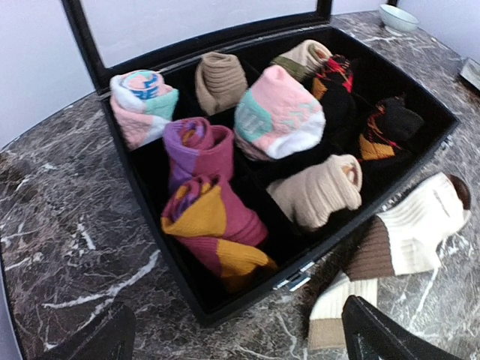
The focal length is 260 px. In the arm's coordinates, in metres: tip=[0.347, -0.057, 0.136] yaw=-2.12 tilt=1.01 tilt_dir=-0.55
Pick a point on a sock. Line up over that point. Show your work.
Sock: pixel (220, 80)
Where the gripper would land: (239, 326)
Offset right in the picture: about -0.015 m
Offset up in the picture: about 0.223 m
Picture right, in the arm's axes = (cos(yaw), sin(yaw)) = (cos(-2.12), sin(-2.12)) = (-0.522, -0.853)
Picture up, in the arm's axes = (-sin(yaw), cos(yaw)) = (0.853, -0.522)
Move = offset right * picture right + offset up * picture up = -0.015 * (-0.522, -0.853) + 0.223 * (0.853, -0.522) = (0.198, -0.104) m
Target = tip + move = (0.347, -0.057) + (0.198, -0.104) = (0.545, -0.161) m
Distance to move = sqrt(0.198^2 + (-0.104)^2) = 0.224 m
Already lined up (within 0.02 m)? 0.224 >= 0.02, so no
